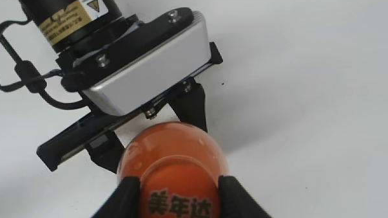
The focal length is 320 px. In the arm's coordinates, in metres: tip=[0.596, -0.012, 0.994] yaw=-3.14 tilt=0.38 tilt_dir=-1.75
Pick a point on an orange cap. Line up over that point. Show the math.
Orange cap: at (178, 207)
Spot straight below the gripper: (180, 201)
Offset right in the image ≈ -0.002 m
Offset up in the image ≈ 0.002 m
Image right, in the arm's axes = (cos(yaw), sin(yaw)) = (cos(-3.14), sin(-3.14)) = (-1.000, -0.002)
Image up, in the arm's axes = (-sin(yaw), cos(yaw)) = (0.002, -1.000)
Move = offset right * image right + offset up * image up = -0.002 * (-1.000, -0.002) + 0.002 * (0.002, -1.000) = (0.002, -0.002) m
New position = tip + move = (0.596, -0.012) + (0.002, -0.002) = (0.598, -0.014) m
Length of the move = sqrt(0.002^2 + (-0.002)^2) = 0.003 m
Lined up to begin with (within 0.02 m)? 0.003 < 0.02, so yes
